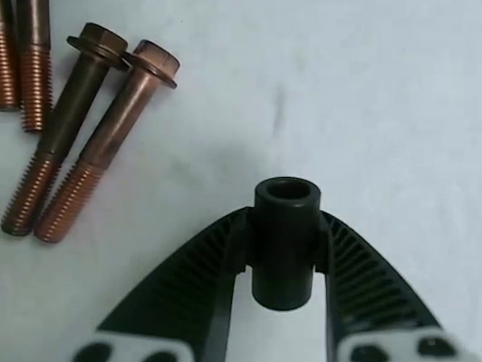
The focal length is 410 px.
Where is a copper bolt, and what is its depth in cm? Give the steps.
Position in the image: (156, 67)
Edges: (34, 228), (165, 51)
Apparent size = sqrt((165 - 34)^2 + (228 - 51)^2) = 220 px
True size ≈ 7.4 cm
Depth = focal length * true size / apparent size = 410 * 7.4 / 220 = 13.8 cm
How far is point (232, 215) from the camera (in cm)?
12.8
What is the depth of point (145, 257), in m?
0.145
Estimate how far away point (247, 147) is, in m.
0.152
